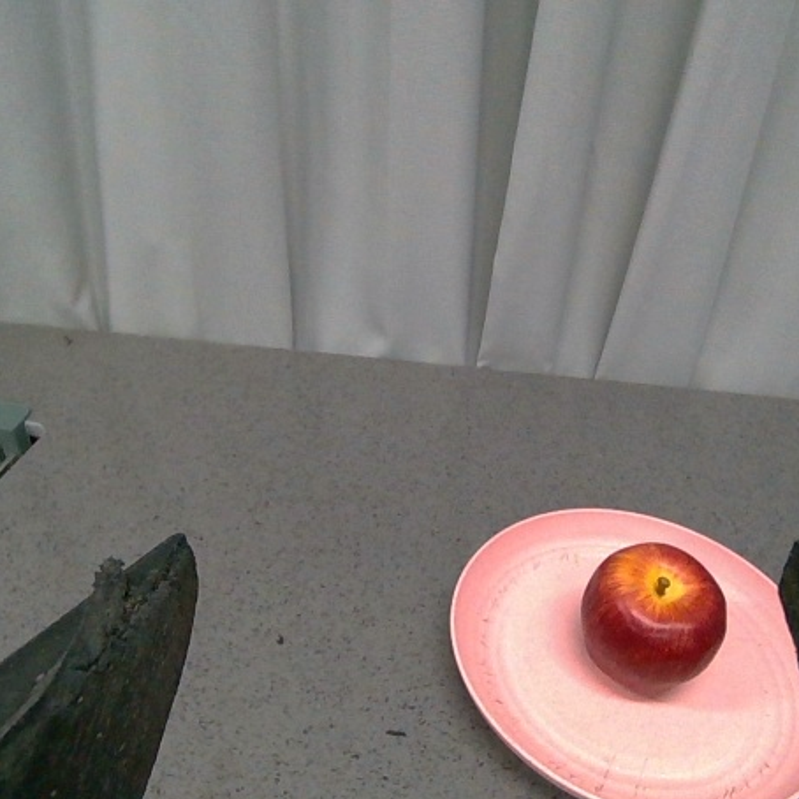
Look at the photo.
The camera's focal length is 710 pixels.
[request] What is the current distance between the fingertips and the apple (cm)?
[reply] 31.4cm
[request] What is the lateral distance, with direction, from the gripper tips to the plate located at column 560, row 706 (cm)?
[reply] 7.2cm to the right
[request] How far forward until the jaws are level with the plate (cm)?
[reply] 19.1cm
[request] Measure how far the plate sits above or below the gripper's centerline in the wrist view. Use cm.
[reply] 27.0cm down
